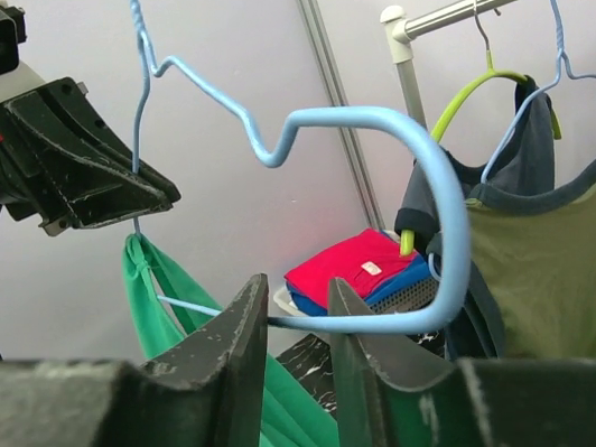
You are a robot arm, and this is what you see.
The camera is separated from the surface at [444, 9] by 47 centimeters.
From the viewpoint, the surface at [422, 91] is farther than the surface at [410, 205] by approximately 51 centimeters.
Between the surface at [417, 355] and the surface at [230, 55], the one closer to the camera is the surface at [417, 355].
The distance from the camera to the surface at [268, 198] is 99 centimeters.
From the viewpoint of this photo, the surface at [277, 230] is 101 centimeters away.
The distance separating the surface at [444, 9] and the surface at [230, 55] is roughly 54 centimeters.
